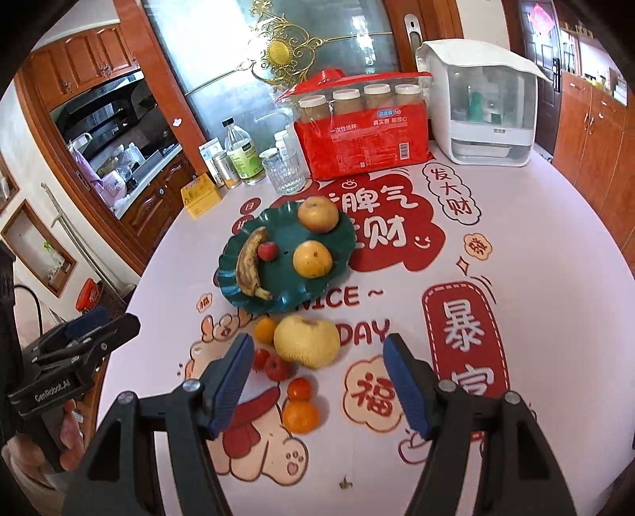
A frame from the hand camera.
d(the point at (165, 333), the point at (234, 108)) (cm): 61.9
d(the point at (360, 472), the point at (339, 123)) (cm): 55.4
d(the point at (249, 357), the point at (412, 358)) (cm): 7.4
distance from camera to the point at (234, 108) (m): 0.557
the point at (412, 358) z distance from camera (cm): 9.3
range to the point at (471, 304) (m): 0.272
